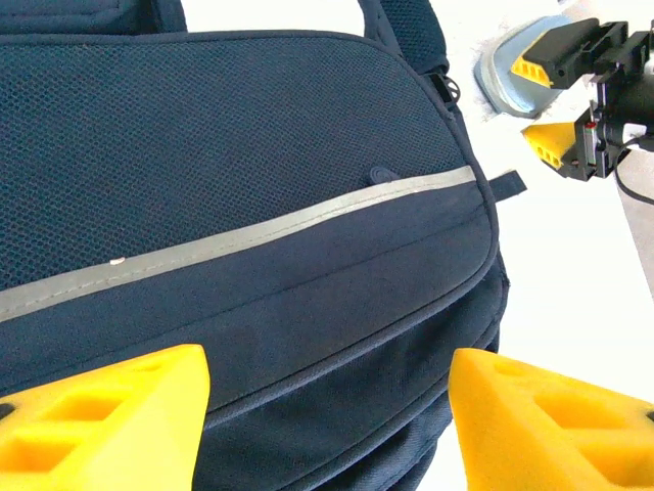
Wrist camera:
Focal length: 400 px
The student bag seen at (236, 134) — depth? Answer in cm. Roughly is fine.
18 centimetres
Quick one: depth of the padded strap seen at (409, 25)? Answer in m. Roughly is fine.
0.28 metres
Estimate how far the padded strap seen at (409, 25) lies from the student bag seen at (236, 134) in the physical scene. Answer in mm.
181 millimetres
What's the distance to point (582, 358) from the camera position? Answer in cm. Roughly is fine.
39 centimetres
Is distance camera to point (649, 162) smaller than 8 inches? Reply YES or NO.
NO
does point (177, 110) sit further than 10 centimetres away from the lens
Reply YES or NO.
YES
